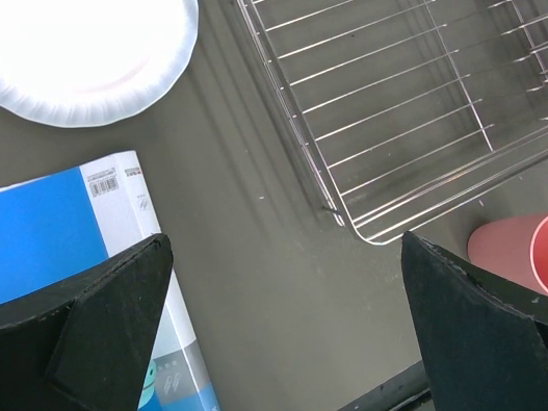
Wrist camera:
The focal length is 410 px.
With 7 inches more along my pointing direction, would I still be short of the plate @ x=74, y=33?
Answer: Yes.
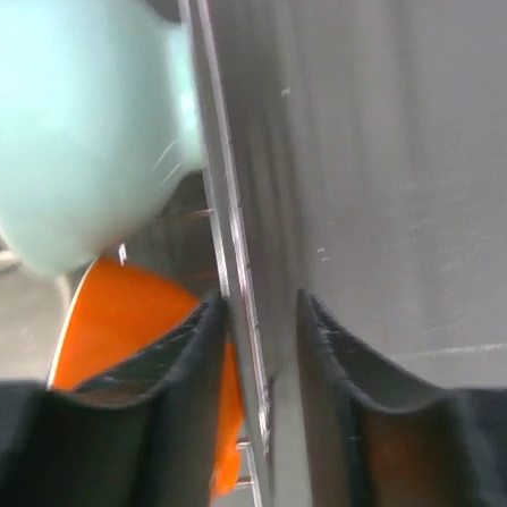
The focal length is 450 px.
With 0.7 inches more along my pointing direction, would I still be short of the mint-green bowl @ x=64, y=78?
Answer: Yes.
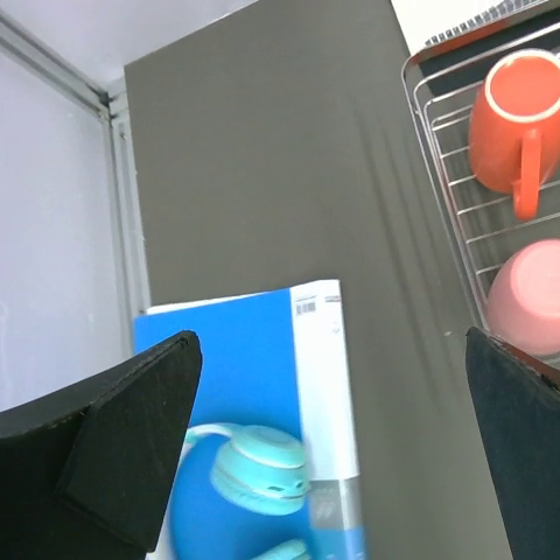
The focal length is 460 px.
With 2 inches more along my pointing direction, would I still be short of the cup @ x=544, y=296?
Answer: Yes.
